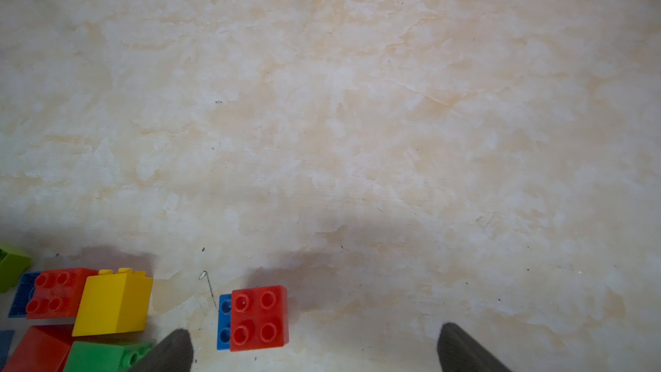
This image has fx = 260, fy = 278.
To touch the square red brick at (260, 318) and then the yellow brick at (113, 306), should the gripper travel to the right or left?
left
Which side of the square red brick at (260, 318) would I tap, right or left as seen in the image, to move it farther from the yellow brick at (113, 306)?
left
